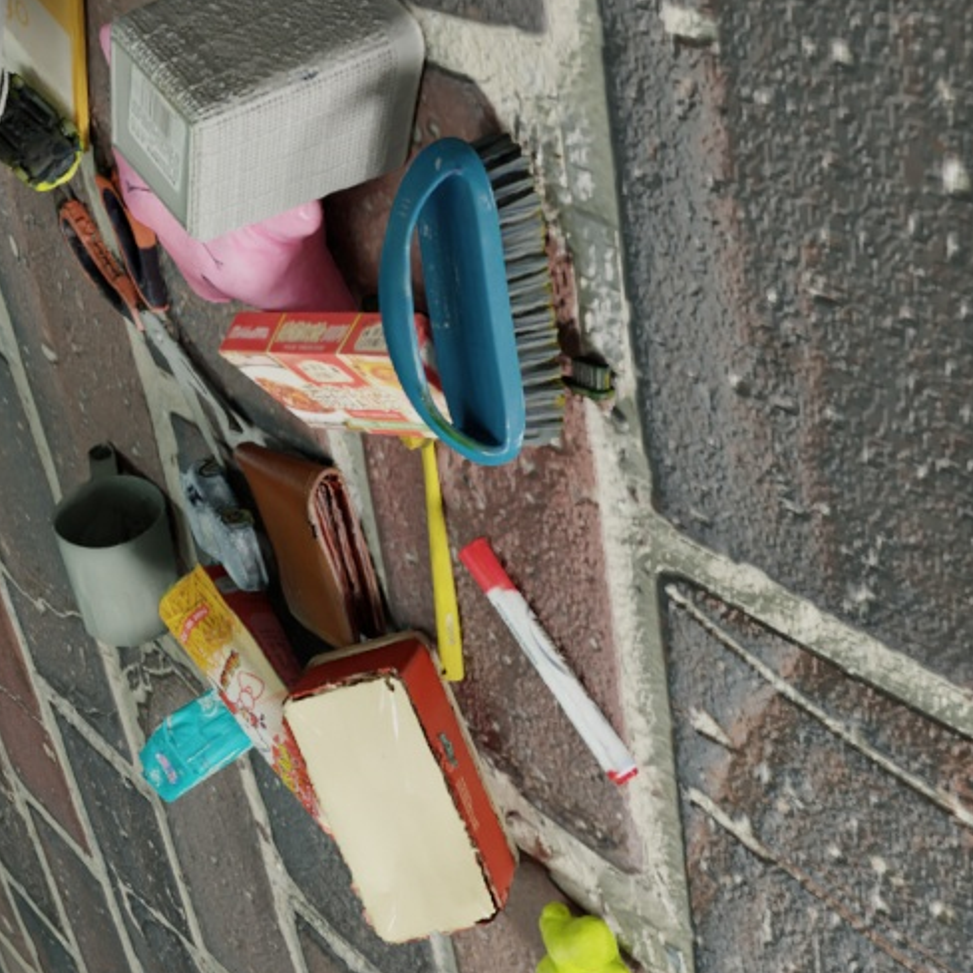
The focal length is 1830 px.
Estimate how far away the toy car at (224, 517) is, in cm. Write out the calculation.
Edges: (202, 458), (244, 591)
Physical size across the view ≈ 9.1 cm
Size in the image = √((244 - 202)² + (591 - 458)²) = 139 px
Distance from the camera = focal length · physical size / size in the image = 1830 · 9.1 / 139 = 119.8 cm
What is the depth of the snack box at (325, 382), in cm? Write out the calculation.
Edges: (220, 344), (434, 435)
Physical size across the view ≈ 11.4 cm
Size in the image = √((434 - 220)² + (435 - 344)²) = 233 px
Distance from the camera = focal length · physical size / size in the image = 1830 · 11.4 / 233 = 89.5 cm
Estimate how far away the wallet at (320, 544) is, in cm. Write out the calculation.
Edges: (274, 447), (344, 647)
Physical size across the view ≈ 12.9 cm
Size in the image = √((344 - 274)² + (647 - 447)²) = 212 px
Distance from the camera = focal length · physical size / size in the image = 1830 · 12.9 / 212 = 111.4 cm
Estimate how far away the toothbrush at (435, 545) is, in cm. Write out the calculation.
Edges: (421, 438), (455, 683)
Physical size across the view ≈ 13.4 cm
Size in the image = √((455 - 421)² + (683 - 438)²) = 247 px
Distance from the camera = focal length · physical size / size in the image = 1830 · 13.4 / 247 = 99.3 cm
